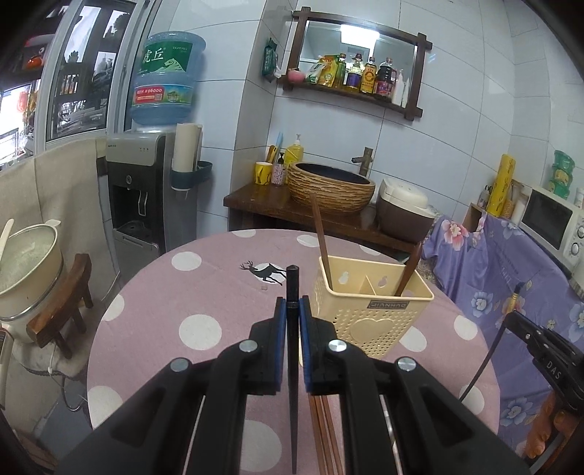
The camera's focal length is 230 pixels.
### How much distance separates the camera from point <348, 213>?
approx. 88.5 cm

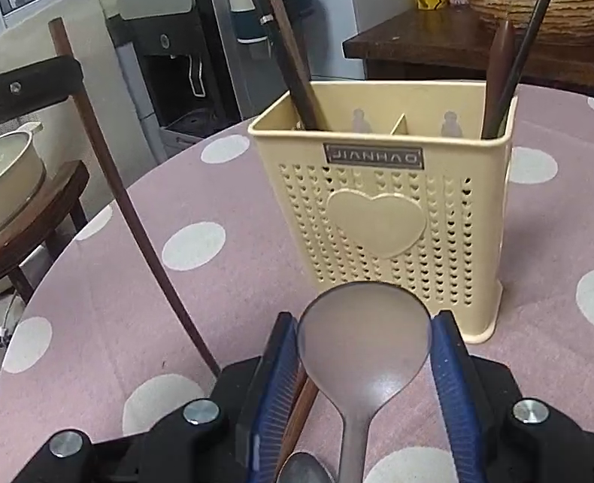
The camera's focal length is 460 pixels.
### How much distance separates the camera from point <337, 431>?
approx. 27.0 cm

